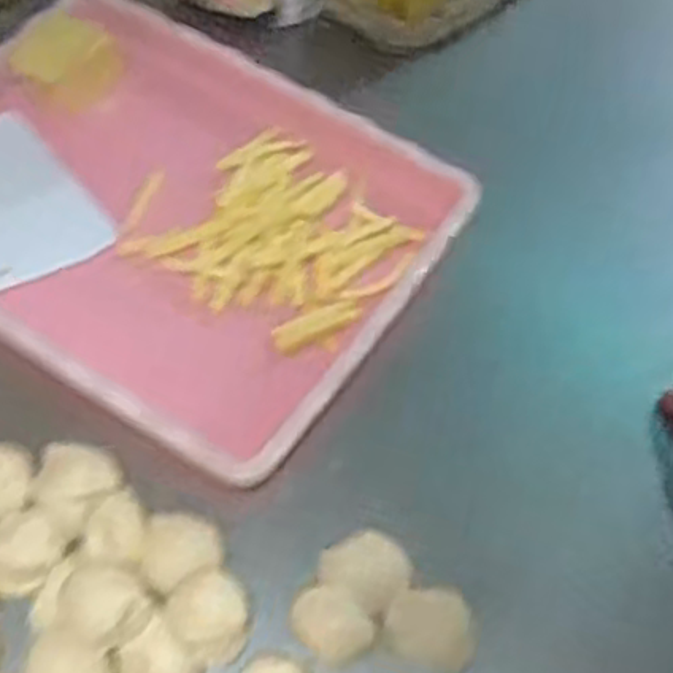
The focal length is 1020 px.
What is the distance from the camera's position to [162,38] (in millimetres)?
771

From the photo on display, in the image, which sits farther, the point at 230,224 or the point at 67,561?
the point at 230,224

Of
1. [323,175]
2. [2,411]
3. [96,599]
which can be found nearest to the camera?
[96,599]

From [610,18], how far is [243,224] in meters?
0.41

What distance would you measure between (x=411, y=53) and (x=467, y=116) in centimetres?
7.5

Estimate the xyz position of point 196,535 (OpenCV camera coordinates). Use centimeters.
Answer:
(-8.0, 11.4, 58.5)

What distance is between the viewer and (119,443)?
61.9 cm

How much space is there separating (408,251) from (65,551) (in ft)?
0.96

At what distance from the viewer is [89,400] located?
2.068 ft

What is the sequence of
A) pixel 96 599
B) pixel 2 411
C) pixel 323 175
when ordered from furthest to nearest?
1. pixel 323 175
2. pixel 2 411
3. pixel 96 599

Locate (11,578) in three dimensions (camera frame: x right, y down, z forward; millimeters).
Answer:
(-180, 134, 567)

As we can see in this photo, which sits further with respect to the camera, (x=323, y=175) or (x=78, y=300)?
(x=323, y=175)

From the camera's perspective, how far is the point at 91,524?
0.58 m

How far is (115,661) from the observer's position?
54.4cm

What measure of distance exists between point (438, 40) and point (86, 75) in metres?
0.28

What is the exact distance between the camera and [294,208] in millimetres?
713

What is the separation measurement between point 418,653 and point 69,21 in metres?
0.52

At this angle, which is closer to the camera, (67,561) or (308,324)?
(67,561)

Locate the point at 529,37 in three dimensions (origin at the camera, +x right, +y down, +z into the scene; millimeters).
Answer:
(163, -253, 858)

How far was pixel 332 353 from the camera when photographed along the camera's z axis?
26.22 inches

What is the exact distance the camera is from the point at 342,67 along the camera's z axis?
84.3 centimetres

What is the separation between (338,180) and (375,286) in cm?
9.4

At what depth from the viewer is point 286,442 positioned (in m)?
0.61
